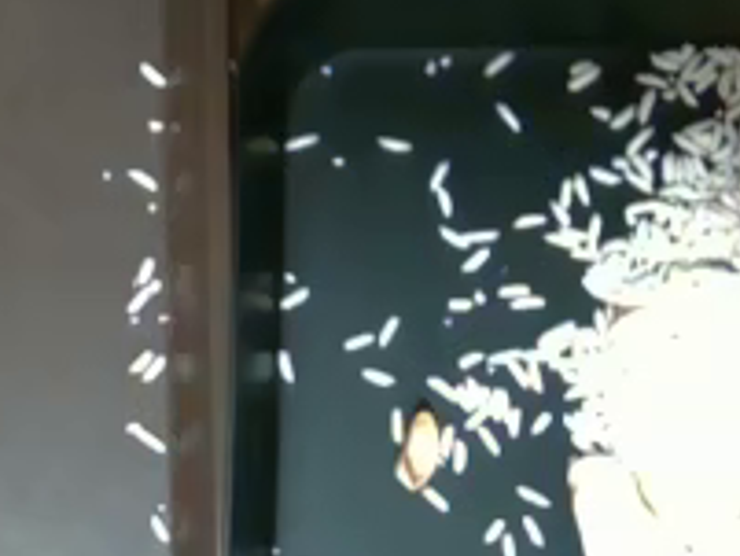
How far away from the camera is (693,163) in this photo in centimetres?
27.0

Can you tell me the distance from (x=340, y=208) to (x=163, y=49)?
5.2 centimetres

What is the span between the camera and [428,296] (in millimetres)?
265

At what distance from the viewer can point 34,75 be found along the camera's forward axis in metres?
0.260

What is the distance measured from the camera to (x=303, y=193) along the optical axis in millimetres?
264

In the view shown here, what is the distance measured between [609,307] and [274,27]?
91 millimetres

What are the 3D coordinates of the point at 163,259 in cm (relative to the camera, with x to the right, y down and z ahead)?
(-4.5, -0.4, 26.0)

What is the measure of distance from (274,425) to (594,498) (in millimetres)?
67

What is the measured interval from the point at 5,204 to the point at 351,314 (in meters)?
0.080

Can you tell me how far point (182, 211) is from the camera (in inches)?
10.21

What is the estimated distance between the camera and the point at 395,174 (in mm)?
266

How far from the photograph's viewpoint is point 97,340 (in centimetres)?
25.8

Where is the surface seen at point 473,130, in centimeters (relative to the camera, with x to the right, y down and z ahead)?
(2.0, -3.1, 26.8)

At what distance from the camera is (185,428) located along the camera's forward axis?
0.258 metres

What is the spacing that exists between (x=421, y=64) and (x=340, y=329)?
2.32 inches

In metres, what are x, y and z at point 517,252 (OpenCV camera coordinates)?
(0.029, -0.005, 0.267)

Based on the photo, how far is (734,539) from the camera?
0.265 metres

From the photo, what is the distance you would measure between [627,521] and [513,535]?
0.023m
